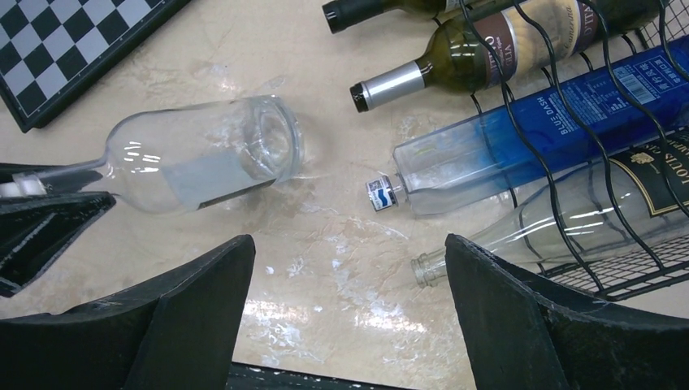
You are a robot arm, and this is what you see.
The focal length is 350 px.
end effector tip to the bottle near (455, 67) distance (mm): 249
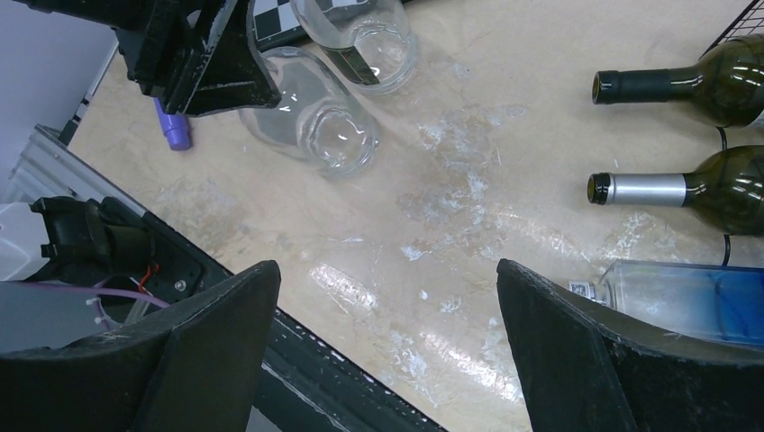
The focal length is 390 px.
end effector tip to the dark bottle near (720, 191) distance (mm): 315
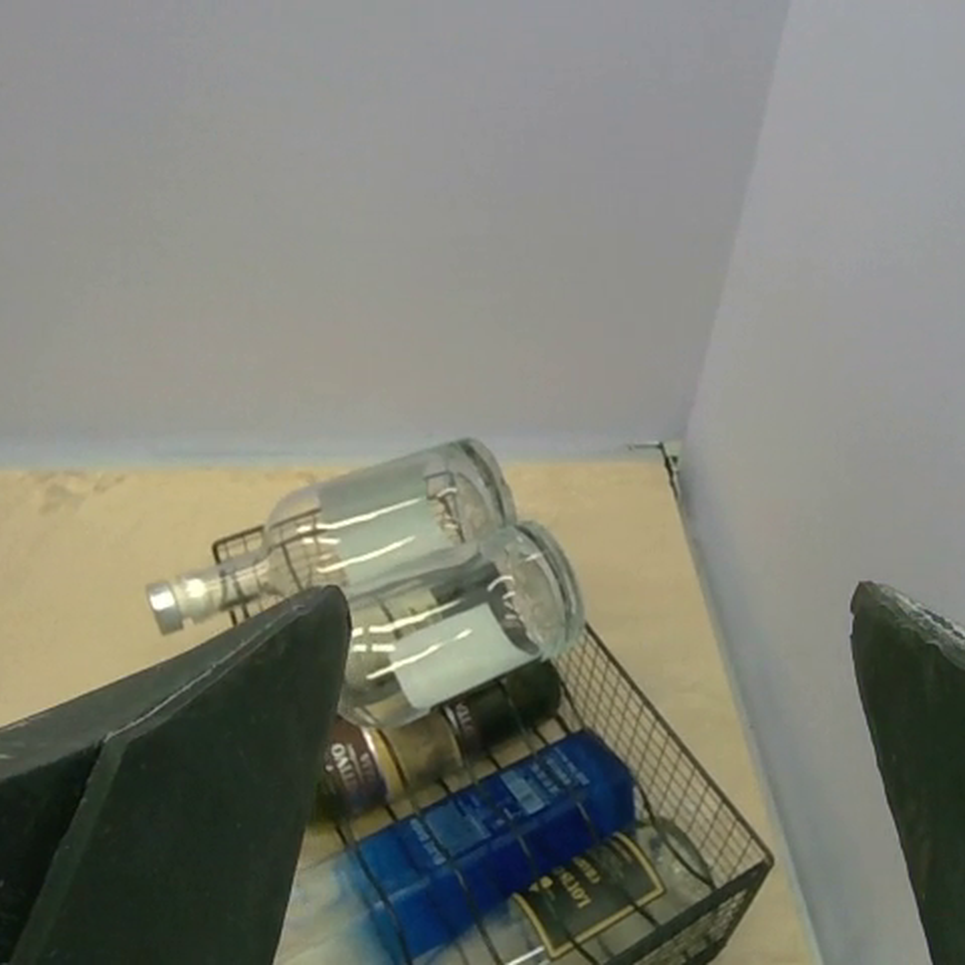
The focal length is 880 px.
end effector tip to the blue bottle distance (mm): 440
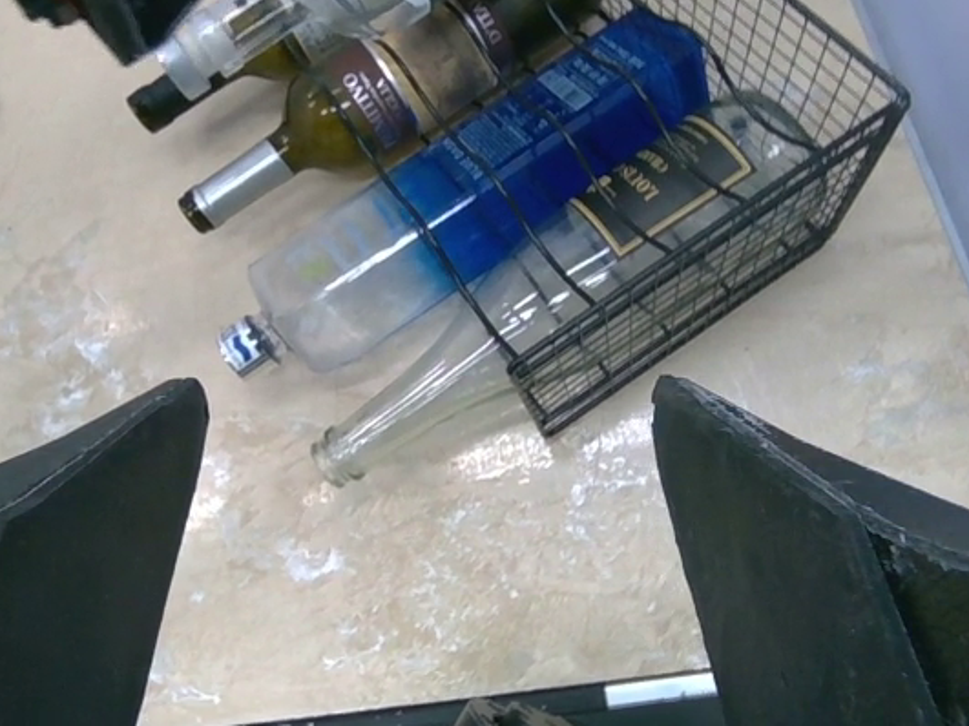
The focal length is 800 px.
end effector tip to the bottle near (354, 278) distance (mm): 284
